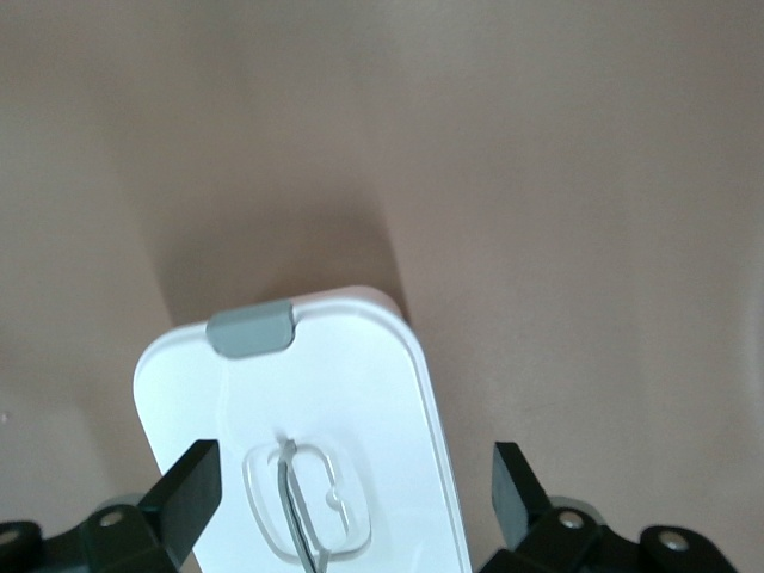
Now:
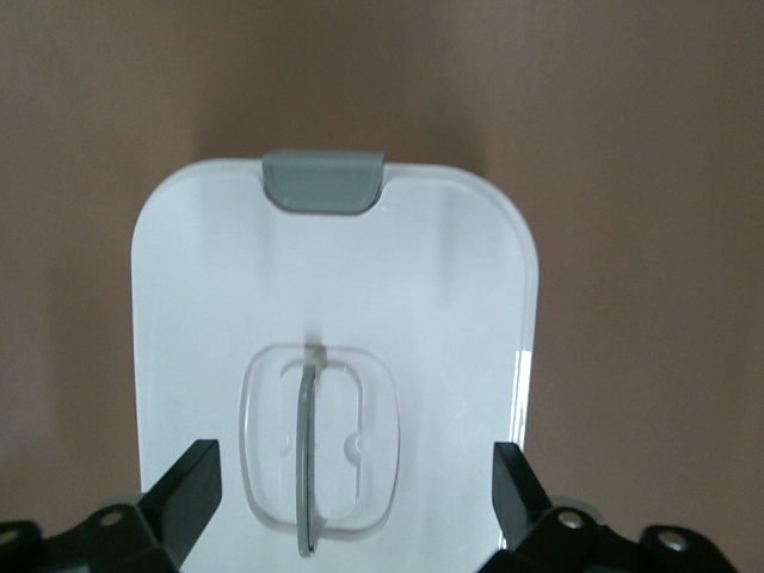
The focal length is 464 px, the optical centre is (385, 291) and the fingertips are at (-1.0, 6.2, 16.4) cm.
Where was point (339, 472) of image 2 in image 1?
[327, 517]
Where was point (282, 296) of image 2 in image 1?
[250, 414]
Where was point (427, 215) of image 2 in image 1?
[332, 339]
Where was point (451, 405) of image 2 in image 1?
[391, 458]
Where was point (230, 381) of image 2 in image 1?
[233, 475]
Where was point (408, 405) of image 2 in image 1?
[361, 462]
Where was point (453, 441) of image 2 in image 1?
[399, 480]
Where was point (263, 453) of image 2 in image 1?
[273, 516]
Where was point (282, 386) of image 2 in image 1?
[270, 470]
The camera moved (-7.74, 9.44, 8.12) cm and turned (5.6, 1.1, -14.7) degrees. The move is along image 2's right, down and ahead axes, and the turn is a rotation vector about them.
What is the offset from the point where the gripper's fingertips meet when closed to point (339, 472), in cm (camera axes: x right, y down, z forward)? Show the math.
In image 1: (327, 517)
Lens distortion: small
Corrected for the turn = (327, 517) rotated by (-5.6, -1.1, 14.7) degrees = (250, 551)
Shift in x = 250 − 339 = -89 px
Pixels from centre = 250 − 385 = -135 px
Depth = (focal length × move right − pixels from centre × move ahead) ÷ shift = (464 × (-7.74) − (-135) × 8.12) ÷ (-89) = (-3591.36 − (-1096.2)) ÷ (-89) = -2495.16 ÷ (-89) = 28.0 cm
Right of the camera = (x − centre x) × depth ÷ focal length = (339 − 385) × 28.0 ÷ 464 = -2.8 cm
Down from the camera = (y − centre y) × depth ÷ focal length = (472 − 291) × 28.0 ÷ 464 = 10.9 cm
From the fingertips = (right, down, depth) − fingertips = (-2.8, 10.9, 28.0) − (-1.0, 6.2, 16.4) = (-1.8, 4.7, 11.6) cm
Is that point where the fingertips would close? no
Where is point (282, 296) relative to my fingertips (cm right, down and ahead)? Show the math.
In image 1: (250, 414)
Lens distortion: small
Corrected for the turn = (250, 414) rotated by (-5.6, -1.1, 14.7) degrees = (203, 423)
Shift in y = 423 − 296 = 127 px
Pixels from centre = 423 − 291 = 132 px
Depth = (focal length × move down − pixels from centre × move ahead) ÷ shift = (464 × 9.44 − 132 × 8.12) ÷ 127 = (4380.16 − 1071.84) ÷ 127 = 3308.32 ÷ 127 = 26.0 cm
Right of the camera = (x − centre x) × depth ÷ focal length = (282 − 385) × 26.0 ÷ 464 = -5.8 cm
Down from the camera = (y − centre y) × depth ÷ focal length = (296 − 291) × 26.0 ÷ 464 = 0.3 cm
From the fingertips = (right, down, depth) − fingertips = (-5.8, 0.3, 26.0) − (-1.0, 6.2, 16.4) = (-4.8, -5.9, 9.6) cm
Is that point where the fingertips would close? no
